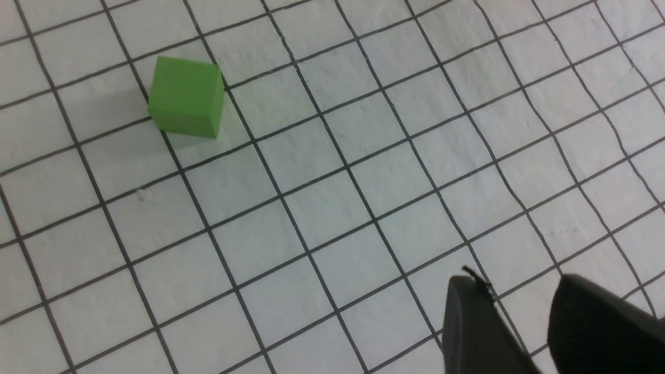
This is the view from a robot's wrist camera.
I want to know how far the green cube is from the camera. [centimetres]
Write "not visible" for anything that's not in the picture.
26.6 cm.
